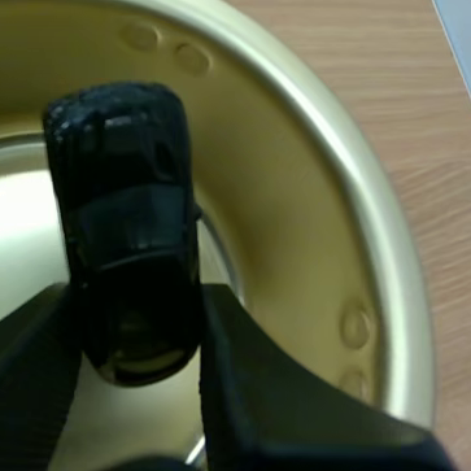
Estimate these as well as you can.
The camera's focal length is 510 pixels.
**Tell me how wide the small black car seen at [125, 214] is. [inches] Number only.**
1.0

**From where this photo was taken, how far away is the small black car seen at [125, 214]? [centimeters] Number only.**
9.7

